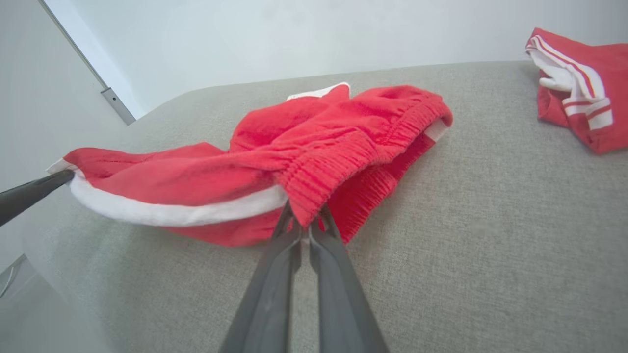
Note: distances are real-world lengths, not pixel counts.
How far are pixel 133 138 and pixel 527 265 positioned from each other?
583 mm

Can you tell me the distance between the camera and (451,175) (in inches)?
7.48

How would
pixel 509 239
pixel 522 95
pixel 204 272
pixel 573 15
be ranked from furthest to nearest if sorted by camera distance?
pixel 573 15
pixel 522 95
pixel 204 272
pixel 509 239

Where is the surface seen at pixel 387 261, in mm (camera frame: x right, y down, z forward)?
(48, 44, 158)

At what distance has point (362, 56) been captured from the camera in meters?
0.557

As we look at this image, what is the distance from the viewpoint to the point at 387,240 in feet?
0.549

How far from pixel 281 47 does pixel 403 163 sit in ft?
1.907

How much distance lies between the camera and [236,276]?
0.182m

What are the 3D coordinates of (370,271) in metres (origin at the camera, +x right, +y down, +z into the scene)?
(0.036, 0.050, 0.156)

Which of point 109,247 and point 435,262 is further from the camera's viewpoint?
point 109,247

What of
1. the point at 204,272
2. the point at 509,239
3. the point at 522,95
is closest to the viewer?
the point at 509,239

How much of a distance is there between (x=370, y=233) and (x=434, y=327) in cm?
6.9

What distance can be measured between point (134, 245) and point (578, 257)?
352 mm

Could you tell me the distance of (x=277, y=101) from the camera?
379mm

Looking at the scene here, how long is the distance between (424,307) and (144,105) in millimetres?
1307

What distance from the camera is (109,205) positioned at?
184mm

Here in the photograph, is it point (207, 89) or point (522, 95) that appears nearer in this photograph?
point (522, 95)

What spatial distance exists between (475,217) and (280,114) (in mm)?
183

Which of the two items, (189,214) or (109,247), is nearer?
(189,214)

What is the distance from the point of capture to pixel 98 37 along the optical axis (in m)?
0.879

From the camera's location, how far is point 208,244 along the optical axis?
8.26 inches

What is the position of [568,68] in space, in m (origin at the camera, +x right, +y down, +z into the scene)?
(0.231, -0.115, 0.206)

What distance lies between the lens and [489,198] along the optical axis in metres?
0.168
